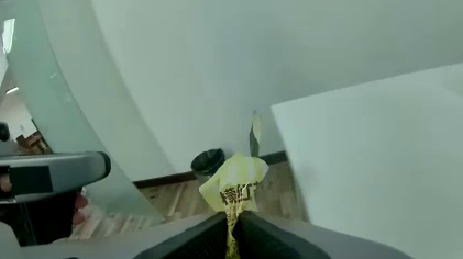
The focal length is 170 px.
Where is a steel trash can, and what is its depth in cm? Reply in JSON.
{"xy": [209, 161], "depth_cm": 121.6}
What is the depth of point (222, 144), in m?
1.25
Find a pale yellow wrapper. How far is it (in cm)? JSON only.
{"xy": [234, 180], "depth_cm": 11.3}
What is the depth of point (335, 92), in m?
0.33
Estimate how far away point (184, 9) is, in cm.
82.5
